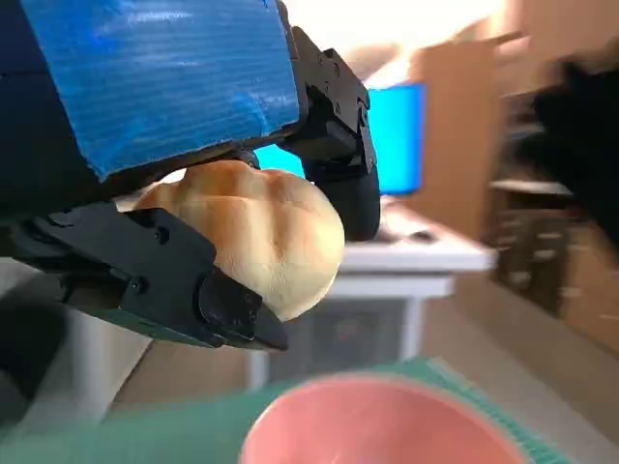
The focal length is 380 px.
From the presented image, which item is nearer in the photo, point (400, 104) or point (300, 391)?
point (300, 391)

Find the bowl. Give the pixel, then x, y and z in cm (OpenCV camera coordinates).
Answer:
(377, 425), at (6.1, 16.9, 33.2)

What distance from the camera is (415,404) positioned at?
324 millimetres

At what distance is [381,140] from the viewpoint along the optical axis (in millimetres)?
1120

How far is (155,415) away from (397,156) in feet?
3.126

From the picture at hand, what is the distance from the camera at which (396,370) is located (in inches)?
21.07

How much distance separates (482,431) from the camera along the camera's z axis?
0.281 meters

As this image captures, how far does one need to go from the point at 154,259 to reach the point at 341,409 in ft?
0.992

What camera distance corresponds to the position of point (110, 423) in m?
0.383

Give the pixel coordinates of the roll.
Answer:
[257, 233]

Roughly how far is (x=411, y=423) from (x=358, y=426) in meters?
0.046

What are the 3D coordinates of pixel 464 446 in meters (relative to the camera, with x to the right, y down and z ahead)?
(0.120, 0.162, 0.288)

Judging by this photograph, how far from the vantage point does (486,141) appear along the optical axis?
2776 millimetres

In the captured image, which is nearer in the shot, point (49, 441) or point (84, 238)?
point (84, 238)

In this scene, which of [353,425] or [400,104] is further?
[400,104]

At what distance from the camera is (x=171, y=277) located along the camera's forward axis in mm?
83

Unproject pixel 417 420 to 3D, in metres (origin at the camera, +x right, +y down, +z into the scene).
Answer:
(0.093, 0.158, 0.320)

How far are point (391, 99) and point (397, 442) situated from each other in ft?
3.166

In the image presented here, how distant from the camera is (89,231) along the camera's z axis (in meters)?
0.069
